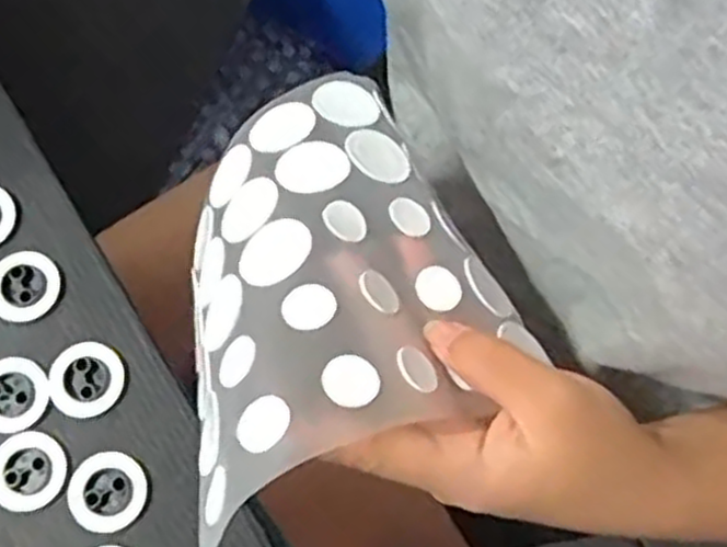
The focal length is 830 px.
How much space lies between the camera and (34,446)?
31.2 centimetres

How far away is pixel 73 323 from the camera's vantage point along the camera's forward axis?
0.33m

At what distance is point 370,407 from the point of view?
0.847ft

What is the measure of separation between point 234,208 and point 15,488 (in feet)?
0.44

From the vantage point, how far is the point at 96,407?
317mm

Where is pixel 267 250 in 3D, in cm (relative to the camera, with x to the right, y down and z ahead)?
(-3.5, -0.8, 29.9)

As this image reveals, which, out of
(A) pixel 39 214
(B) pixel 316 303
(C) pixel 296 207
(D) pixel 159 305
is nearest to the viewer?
(B) pixel 316 303

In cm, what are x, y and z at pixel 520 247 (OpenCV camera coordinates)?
(7.3, -1.2, 38.4)

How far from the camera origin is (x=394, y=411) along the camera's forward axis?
0.854 feet

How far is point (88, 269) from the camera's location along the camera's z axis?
332mm

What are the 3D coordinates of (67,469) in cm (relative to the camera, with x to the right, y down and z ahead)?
(-11.1, 7.3, 31.0)

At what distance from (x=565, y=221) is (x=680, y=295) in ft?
0.18

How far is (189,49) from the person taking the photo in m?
0.99

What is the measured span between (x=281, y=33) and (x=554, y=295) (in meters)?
0.92

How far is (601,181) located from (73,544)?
23.2 cm

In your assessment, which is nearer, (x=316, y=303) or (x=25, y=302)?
(x=316, y=303)

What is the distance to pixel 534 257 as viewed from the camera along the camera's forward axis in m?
0.37

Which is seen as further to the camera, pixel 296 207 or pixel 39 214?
pixel 39 214

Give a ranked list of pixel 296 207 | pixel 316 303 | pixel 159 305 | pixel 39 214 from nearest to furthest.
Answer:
pixel 316 303, pixel 296 207, pixel 39 214, pixel 159 305

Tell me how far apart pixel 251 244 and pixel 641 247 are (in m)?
0.14

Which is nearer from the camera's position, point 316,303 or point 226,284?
point 316,303

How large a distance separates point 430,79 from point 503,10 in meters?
0.08

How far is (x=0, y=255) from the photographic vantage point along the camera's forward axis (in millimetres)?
333
